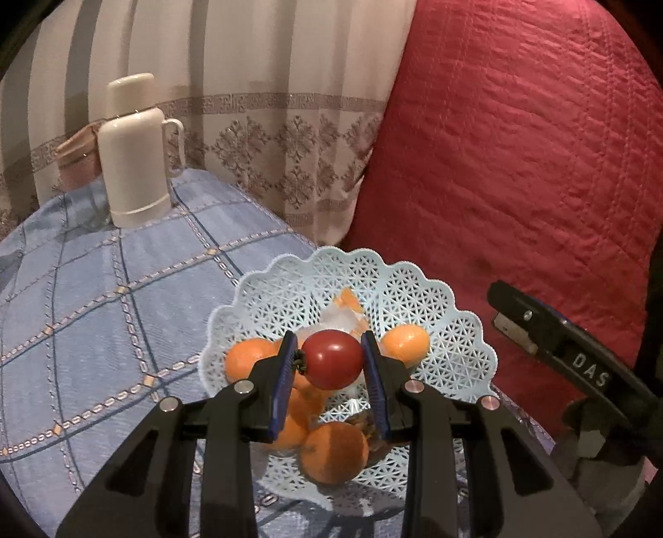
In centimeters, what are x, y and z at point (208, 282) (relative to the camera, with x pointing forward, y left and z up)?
(25.9, 13.2, -1.1)

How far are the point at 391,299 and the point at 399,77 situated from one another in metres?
1.047

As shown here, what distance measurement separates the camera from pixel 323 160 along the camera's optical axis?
0.814 m

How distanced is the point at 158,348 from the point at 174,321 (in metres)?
0.034

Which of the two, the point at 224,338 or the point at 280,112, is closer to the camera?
the point at 224,338

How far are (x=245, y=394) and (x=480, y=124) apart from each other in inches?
38.48

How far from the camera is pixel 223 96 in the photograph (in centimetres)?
46.5

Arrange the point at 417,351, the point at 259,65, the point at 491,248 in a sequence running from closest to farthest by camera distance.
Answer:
the point at 417,351
the point at 259,65
the point at 491,248

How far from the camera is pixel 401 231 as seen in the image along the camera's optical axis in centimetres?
98.3

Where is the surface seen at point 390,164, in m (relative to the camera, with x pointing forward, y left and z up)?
(0.950, -0.252, 0.442)

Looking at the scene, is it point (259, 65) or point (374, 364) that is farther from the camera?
point (259, 65)

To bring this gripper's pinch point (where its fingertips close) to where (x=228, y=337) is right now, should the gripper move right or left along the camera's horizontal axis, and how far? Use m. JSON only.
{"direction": "left", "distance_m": 0.071}

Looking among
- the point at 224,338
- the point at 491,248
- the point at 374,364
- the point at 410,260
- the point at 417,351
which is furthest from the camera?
the point at 410,260

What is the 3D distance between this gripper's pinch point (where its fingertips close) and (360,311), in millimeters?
68

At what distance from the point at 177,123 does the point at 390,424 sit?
438 mm

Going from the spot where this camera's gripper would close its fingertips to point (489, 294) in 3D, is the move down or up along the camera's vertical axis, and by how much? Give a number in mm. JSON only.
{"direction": "up", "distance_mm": 21}

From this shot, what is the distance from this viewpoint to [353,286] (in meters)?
0.248

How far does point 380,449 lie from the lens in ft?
0.424

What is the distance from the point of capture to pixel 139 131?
248mm

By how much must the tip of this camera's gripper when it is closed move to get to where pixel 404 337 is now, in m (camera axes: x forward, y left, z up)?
(0.065, -0.062, -0.018)

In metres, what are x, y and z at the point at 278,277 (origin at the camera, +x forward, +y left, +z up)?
(0.218, 0.043, -0.005)

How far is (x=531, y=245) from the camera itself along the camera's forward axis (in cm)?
63.2

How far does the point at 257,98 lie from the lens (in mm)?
563

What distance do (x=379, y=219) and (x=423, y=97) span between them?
554 mm

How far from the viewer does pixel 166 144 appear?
312 mm

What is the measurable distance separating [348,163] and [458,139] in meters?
0.427

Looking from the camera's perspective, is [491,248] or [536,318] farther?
[491,248]
